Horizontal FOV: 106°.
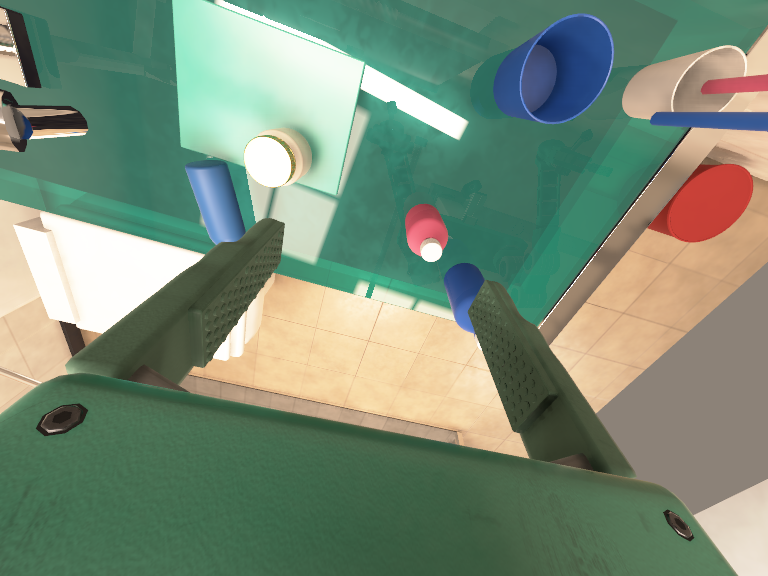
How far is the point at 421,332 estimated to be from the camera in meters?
1.79

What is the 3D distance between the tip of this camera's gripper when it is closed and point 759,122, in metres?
0.34

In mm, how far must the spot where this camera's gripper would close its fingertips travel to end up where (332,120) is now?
357

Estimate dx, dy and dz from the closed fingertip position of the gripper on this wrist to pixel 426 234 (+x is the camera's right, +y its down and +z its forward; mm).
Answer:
(58, -65, 248)

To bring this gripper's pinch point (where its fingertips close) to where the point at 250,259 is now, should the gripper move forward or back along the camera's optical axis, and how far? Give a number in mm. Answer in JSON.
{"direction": "back", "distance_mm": 46}

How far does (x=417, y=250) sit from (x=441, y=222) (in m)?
0.05

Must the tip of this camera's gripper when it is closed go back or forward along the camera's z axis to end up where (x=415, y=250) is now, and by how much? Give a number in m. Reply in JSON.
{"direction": "forward", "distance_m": 0.272}

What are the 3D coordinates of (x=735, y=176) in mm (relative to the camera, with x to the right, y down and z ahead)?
(1252, -397, 1024)

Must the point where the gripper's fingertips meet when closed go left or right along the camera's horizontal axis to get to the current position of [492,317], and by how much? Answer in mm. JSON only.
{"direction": "right", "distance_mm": 49}

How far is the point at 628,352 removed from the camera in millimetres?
1841

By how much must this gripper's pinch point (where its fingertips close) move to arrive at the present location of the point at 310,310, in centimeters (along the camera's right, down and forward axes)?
(-44.1, 14.4, 157.8)

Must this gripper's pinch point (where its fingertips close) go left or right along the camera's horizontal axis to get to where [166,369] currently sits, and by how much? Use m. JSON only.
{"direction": "left", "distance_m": 0.054}

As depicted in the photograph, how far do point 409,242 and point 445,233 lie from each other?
0.05 metres

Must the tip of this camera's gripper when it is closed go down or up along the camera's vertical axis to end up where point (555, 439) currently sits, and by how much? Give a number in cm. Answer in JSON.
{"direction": "down", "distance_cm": 5.4}

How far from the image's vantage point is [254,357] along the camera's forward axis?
1.94 meters

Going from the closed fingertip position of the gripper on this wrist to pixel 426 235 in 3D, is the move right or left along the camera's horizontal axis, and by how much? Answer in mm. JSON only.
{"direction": "right", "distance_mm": 58}

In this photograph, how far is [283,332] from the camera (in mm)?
1819

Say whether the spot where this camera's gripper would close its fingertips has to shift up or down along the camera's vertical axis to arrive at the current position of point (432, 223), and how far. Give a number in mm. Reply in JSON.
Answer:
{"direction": "up", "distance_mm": 81}

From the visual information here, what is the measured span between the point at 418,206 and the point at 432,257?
12.1cm

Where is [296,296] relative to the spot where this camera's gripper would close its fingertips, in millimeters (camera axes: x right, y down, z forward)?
(-509, 58, 1527)
